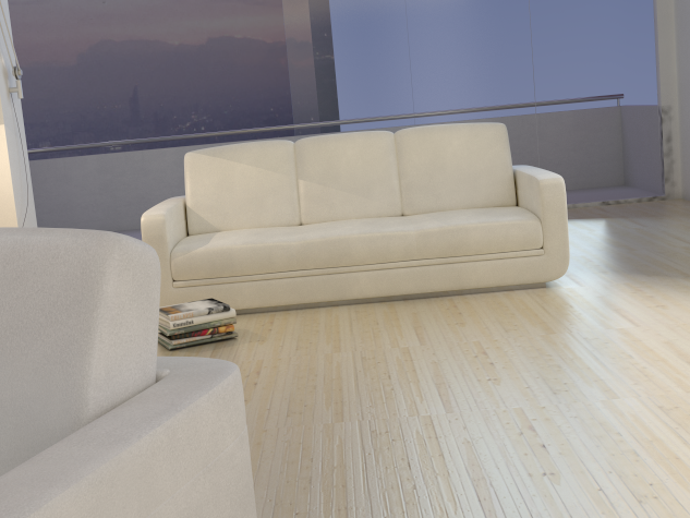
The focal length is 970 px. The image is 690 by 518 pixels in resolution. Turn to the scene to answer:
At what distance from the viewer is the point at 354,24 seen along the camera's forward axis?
25.7 feet

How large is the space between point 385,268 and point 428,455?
2.20m

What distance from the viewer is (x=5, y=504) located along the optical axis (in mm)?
1163

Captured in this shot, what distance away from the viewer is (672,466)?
2582 millimetres

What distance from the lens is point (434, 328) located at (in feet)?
14.2

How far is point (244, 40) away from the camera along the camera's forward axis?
1397 cm

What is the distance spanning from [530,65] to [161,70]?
6650mm

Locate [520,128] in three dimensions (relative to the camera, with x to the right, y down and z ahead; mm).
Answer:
(1444, -1079, 7987)

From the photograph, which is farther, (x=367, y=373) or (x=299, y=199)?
(x=299, y=199)

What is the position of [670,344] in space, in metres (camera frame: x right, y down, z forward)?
(1.25, 0.32, 3.74)

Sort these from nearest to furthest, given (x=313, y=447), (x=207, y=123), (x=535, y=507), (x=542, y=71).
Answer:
(x=535, y=507) < (x=313, y=447) < (x=542, y=71) < (x=207, y=123)

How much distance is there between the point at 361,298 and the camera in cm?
496

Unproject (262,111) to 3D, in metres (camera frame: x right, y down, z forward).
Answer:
(-1.23, -2.18, 14.24)

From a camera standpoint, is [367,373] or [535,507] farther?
[367,373]

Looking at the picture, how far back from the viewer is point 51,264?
1.59m

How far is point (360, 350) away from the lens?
405 centimetres

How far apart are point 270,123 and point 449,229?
9777 mm

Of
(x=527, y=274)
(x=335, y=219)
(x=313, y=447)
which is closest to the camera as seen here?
(x=313, y=447)

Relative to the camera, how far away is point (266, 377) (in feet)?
12.3

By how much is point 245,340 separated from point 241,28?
33.7 feet

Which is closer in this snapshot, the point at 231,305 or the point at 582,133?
the point at 231,305

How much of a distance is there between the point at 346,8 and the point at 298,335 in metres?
4.15

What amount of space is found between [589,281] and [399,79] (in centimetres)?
338
